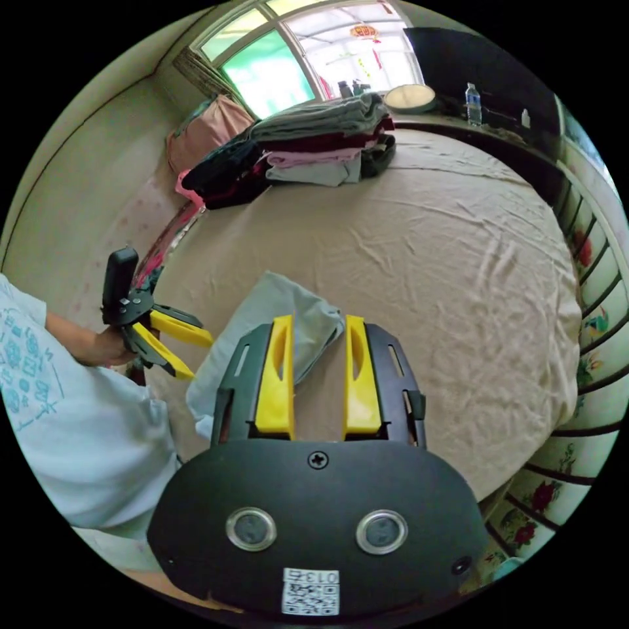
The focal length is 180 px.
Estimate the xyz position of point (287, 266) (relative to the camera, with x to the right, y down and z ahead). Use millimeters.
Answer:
(-50, -97, 323)

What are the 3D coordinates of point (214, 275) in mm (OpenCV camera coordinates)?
(-256, -112, 416)

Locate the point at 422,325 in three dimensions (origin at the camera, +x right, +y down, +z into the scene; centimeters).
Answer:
(13.0, 0.7, 19.9)

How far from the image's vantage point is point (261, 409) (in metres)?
0.064

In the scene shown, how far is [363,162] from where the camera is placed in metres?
0.344

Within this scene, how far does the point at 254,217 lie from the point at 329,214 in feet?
0.829

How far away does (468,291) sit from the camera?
0.190 metres

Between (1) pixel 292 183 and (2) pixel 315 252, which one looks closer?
(2) pixel 315 252

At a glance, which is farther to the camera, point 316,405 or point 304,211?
point 304,211

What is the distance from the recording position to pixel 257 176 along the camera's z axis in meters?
0.509

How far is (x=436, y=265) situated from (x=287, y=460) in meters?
0.280

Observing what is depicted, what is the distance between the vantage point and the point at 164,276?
0.607 metres

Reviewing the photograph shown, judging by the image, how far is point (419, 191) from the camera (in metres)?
0.295

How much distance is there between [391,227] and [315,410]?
0.307m

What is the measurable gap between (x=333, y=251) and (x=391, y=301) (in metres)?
0.137

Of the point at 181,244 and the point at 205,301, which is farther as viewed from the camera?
the point at 181,244

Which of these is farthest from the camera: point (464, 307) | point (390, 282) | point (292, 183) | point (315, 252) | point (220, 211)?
point (220, 211)

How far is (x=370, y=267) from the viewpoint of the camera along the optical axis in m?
0.259

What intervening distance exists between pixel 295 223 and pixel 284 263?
0.120 m

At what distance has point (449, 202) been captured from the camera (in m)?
0.258

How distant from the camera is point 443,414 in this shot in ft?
0.493

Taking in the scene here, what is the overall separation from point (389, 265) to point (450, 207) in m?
0.199

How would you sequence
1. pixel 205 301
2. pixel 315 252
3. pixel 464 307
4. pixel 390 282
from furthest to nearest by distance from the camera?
pixel 205 301 → pixel 315 252 → pixel 390 282 → pixel 464 307
